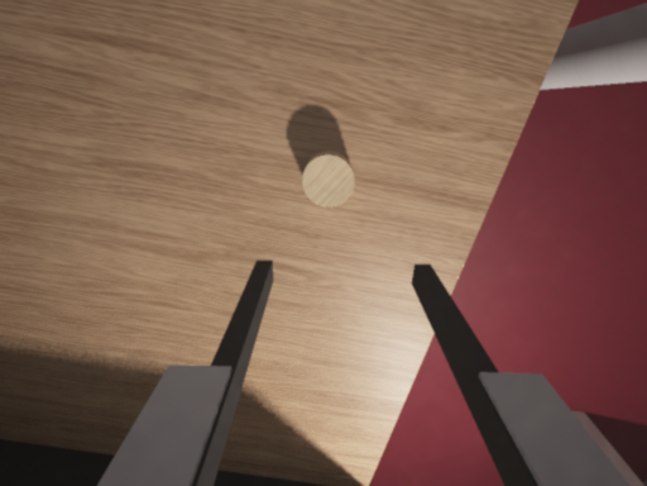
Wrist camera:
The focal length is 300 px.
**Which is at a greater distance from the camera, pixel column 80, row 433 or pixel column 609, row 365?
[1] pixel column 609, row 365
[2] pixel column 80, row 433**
1

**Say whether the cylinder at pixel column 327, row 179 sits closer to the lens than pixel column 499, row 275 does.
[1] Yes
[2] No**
1

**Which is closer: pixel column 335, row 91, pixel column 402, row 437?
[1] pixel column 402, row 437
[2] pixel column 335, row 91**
2

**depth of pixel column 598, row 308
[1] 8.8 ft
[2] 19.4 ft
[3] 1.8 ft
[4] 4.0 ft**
4

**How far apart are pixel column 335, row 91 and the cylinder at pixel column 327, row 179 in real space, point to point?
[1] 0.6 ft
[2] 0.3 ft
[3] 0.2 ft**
2

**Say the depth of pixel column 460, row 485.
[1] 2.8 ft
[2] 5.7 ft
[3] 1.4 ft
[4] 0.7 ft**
2

